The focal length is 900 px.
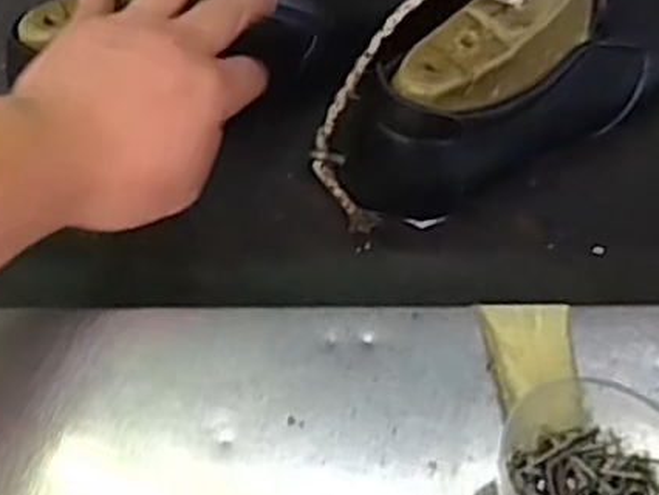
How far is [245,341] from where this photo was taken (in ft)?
1.248

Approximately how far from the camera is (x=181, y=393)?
1.188ft

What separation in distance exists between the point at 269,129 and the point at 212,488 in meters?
0.209

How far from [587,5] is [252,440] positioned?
262 mm

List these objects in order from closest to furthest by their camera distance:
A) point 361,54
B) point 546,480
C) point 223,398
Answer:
point 546,480 < point 223,398 < point 361,54

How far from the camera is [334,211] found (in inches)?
18.81

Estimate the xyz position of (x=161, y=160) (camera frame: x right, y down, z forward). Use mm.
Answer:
(-67, -35, 351)

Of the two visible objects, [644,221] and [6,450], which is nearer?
[6,450]

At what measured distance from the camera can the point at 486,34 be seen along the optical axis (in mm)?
430

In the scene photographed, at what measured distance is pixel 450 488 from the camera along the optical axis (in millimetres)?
349

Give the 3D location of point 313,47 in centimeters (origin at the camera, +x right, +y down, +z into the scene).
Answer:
(-1.0, -10.7, 47.8)

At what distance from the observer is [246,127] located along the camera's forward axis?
47.7 centimetres

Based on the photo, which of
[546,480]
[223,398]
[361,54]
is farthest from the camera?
[361,54]

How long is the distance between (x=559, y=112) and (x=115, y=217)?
234 mm

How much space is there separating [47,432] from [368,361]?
13.3 cm

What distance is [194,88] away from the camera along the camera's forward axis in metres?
0.355

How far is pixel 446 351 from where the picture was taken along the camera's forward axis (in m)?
0.383

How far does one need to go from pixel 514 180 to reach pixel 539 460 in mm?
180

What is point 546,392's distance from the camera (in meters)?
0.374

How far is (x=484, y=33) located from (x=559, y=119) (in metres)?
0.066

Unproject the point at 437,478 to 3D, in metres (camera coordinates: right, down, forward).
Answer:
(0.038, 0.085, 0.351)

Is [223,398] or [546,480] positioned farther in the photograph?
[223,398]
